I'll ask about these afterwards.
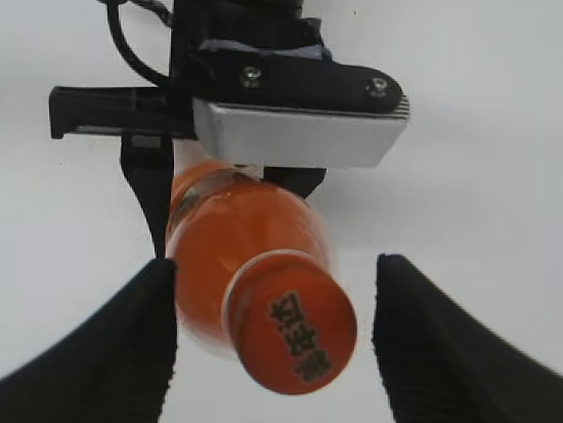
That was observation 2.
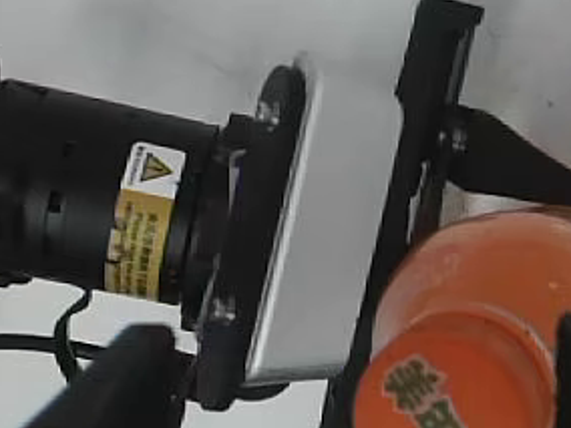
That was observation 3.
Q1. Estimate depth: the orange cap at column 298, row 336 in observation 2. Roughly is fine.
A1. It's about 5 in away.

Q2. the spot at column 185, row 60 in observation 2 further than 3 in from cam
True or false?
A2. true

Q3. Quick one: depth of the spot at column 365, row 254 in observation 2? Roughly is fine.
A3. Looks like 15 in.

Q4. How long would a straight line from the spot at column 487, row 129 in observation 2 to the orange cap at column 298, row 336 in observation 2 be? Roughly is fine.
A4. That's roughly 13 in.

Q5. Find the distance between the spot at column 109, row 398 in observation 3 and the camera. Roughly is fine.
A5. About 4 in from the camera.

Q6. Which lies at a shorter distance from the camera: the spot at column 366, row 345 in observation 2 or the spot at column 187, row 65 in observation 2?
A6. It looks like the spot at column 187, row 65 in observation 2 is nearer.

